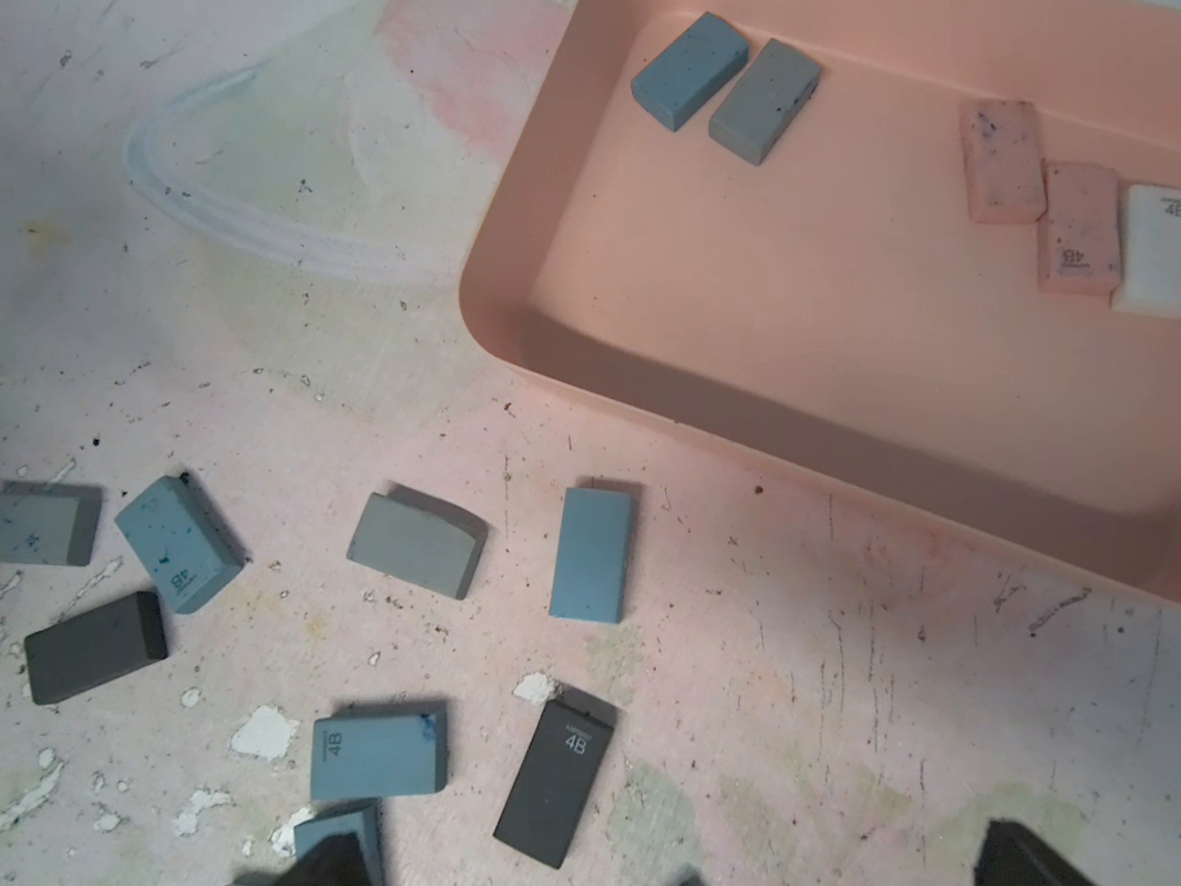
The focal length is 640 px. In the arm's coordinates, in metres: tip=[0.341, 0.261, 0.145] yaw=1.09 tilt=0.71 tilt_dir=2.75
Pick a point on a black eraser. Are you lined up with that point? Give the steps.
Black eraser: at (557, 776)
Going straight down, the gripper lands at: (685, 741)
Offset right in the picture ≈ -0.043 m
Offset up in the picture ≈ -0.010 m
Picture right, in the arm's axes = (cos(yaw), sin(yaw)) = (cos(1.09), sin(1.09)) = (0.462, 0.887)
Picture up, in the arm's axes = (-sin(yaw), cos(yaw)) = (-0.887, 0.462)
Move = offset right × picture right + offset up × picture up = -0.043 × (0.462, 0.887) + (-0.010) × (-0.887, 0.462) = (-0.011, -0.043) m
Target = tip + move = (0.341, 0.261) + (-0.011, -0.043) = (0.330, 0.218) m
Distance to move = √((-0.011)² + (-0.043)²) = 0.044 m
Lined up (within 0.02 m)? 0.044 ≥ 0.02, so no
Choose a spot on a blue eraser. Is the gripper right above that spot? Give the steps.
Blue eraser: at (701, 60)
Going straight down, the gripper lands at: (685, 741)
Offset right in the picture ≈ 0.008 m
Offset up in the picture ≈ 0.252 m
Picture right, in the arm's axes = (cos(yaw), sin(yaw)) = (cos(1.09), sin(1.09)) = (0.462, 0.887)
Picture up, in the arm's axes = (-sin(yaw), cos(yaw)) = (-0.887, 0.462)
Move = offset right × picture right + offset up × picture up = 0.008 × (0.462, 0.887) + 0.252 × (-0.887, 0.462) = (-0.220, 0.124) m
Target = tip + move = (0.341, 0.261) + (-0.220, 0.124) = (0.121, 0.385) m
Distance to move = √((-0.220)² + 0.124²) = 0.253 m
Lined up (within 0.02 m)? 0.253 ≥ 0.02, so no
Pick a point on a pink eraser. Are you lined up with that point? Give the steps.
Pink eraser: at (1003, 155)
Going straight down, the gripper lands at: (685, 741)
Offset right in the picture ≈ 0.127 m
Offset up in the picture ≈ 0.207 m
Picture right, in the arm's axes = (cos(yaw), sin(yaw)) = (cos(1.09), sin(1.09)) = (0.462, 0.887)
Picture up, in the arm's axes = (-sin(yaw), cos(yaw)) = (-0.887, 0.462)
Move = offset right × picture right + offset up × picture up = 0.127 × (0.462, 0.887) + 0.207 × (-0.887, 0.462) = (-0.125, 0.208) m
Target = tip + move = (0.341, 0.261) + (-0.125, 0.208) = (0.216, 0.469) m
Distance to move = √((-0.125)² + 0.208²) = 0.243 m
Lined up (within 0.02 m)? 0.243 ≥ 0.02, so no
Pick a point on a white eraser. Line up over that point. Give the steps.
White eraser: at (1160, 218)
Going straight down, the gripper lands at: (685, 741)
Offset right in the picture ≈ 0.181 m
Offset up in the picture ≈ 0.180 m
Picture right, in the arm's axes = (cos(yaw), sin(yaw)) = (cos(1.09), sin(1.09)) = (0.462, 0.887)
Picture up, in the arm's axes = (-sin(yaw), cos(yaw)) = (-0.887, 0.462)
Move = offset right × picture right + offset up × picture up = 0.181 × (0.462, 0.887) + 0.180 × (-0.887, 0.462) = (-0.076, 0.244) m
Target = tip + move = (0.341, 0.261) + (-0.076, 0.244) = (0.265, 0.505) m
Distance to move = √((-0.076)² + 0.244²) = 0.256 m
Already lined up (within 0.02 m)? 0.256 ≥ 0.02, so no
